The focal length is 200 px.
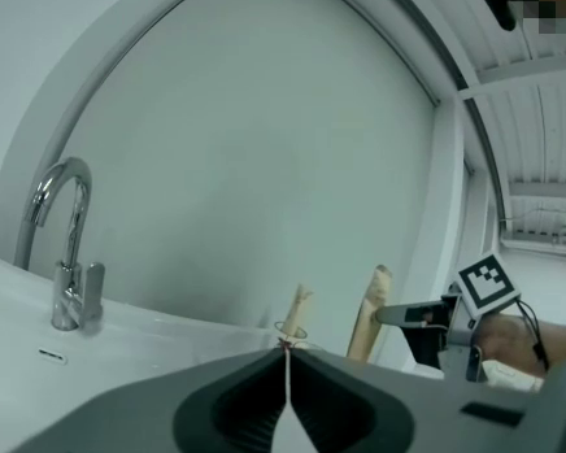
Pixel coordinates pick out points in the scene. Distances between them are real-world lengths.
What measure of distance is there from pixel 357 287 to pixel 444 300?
0.633 meters

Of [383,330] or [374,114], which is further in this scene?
[383,330]

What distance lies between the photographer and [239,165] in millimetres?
550

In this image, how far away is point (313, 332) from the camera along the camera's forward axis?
677mm

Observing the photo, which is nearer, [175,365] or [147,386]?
[147,386]

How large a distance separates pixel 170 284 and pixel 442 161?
1606 mm

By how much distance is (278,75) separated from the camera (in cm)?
60.5

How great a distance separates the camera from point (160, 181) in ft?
1.489

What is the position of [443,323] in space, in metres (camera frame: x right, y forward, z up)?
(0.199, 0.180, -0.115)

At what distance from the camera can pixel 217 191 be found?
1.711ft

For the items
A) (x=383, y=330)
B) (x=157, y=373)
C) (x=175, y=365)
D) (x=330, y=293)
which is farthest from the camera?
(x=383, y=330)

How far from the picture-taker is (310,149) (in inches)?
26.14

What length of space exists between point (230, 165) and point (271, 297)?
0.419m

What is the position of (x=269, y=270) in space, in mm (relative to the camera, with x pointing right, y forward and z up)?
(-43, 593, -136)

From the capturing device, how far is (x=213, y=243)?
515 millimetres

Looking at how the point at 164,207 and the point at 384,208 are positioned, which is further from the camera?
the point at 384,208

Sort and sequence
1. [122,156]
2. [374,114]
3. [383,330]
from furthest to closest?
1. [383,330]
2. [374,114]
3. [122,156]

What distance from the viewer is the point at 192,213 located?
0.491 m

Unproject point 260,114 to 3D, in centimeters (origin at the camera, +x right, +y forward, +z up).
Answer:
(-7.1, 57.8, 34.8)

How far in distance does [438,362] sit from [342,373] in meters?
0.246

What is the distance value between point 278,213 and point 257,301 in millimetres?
282

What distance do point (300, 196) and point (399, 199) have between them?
0.609 metres

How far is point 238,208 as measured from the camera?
0.549 meters
